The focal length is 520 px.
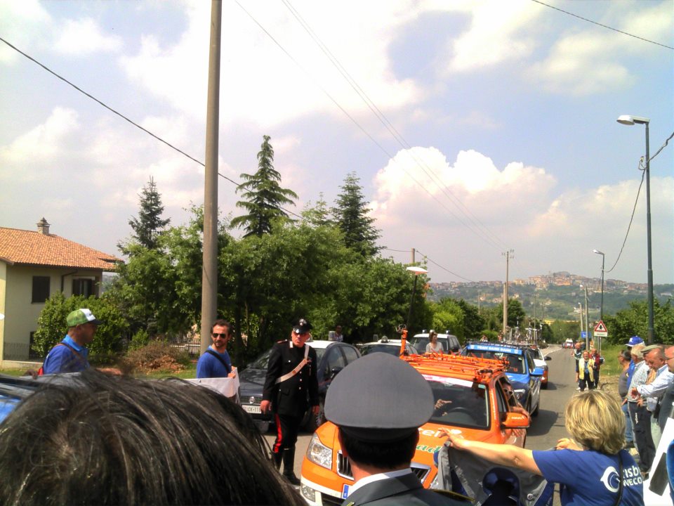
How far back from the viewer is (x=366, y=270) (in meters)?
28.8

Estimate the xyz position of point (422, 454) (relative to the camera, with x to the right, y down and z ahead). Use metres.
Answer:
(0.78, 1.84, 4.77)

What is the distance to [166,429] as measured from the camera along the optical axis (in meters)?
0.80

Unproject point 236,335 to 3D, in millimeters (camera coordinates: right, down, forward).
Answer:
(-2981, 2441, 15453)

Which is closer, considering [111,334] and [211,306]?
[211,306]

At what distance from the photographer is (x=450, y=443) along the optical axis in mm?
3033

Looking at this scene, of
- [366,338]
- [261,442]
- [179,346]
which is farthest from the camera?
[366,338]

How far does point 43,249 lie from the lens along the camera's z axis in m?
33.7

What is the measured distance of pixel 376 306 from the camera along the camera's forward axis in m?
27.1

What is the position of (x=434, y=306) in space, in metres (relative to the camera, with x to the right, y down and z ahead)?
(7.63, 4.18, 40.69)

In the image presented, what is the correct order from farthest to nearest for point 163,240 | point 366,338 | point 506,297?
1. point 506,297
2. point 366,338
3. point 163,240

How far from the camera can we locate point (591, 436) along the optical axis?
2807mm

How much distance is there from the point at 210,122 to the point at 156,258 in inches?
213

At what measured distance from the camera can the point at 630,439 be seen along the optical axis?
30.7 ft

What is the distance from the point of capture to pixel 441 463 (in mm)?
3115

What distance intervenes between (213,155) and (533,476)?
7439 mm

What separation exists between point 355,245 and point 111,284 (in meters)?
32.2

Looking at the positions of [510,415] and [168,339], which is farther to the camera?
[168,339]

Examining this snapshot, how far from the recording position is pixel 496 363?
7340 mm

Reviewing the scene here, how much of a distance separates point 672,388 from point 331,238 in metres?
12.1

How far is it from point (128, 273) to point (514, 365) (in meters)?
10.5

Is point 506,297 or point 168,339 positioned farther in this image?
point 506,297

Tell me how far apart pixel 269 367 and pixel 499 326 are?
77.8 metres
